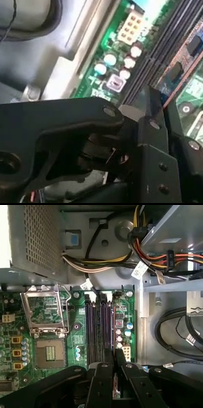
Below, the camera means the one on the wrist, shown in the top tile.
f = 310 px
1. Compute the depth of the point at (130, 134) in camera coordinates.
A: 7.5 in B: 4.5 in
B: 4.5 in
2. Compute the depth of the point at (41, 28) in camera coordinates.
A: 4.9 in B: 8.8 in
B: 8.8 in
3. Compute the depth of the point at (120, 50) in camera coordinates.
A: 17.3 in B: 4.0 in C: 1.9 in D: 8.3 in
D: 8.3 in
